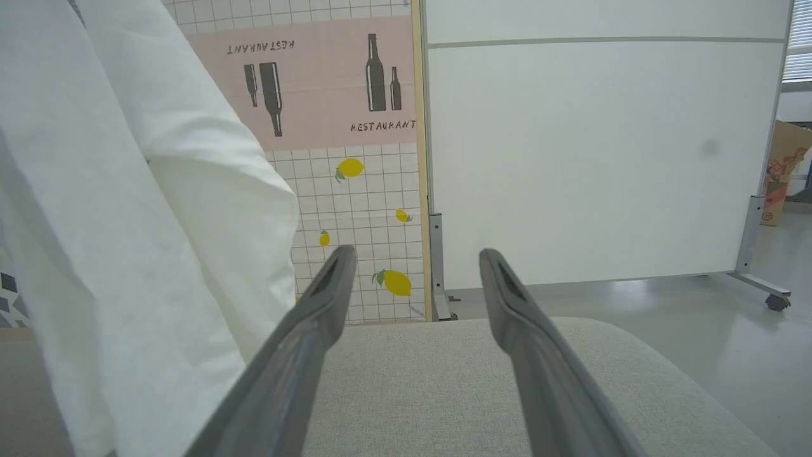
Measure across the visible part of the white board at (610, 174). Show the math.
Actual span ≈ 78.0 cm
Endpoints: (604, 42), (615, 279)
Apparent span = √((615 − 604)² + (279 − 42)²) = 237 px
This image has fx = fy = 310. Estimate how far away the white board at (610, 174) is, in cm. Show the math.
Depth = focal length × actual span / apparent span = 310 × 78.0 / 237 = 102.0 cm
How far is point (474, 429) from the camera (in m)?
0.282
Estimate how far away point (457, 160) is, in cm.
100.8
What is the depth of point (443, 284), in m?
1.115
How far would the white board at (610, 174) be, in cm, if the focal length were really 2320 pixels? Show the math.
Depth = focal length × actual span / apparent span = 2320 × 78.0 / 237 = 763.5 cm
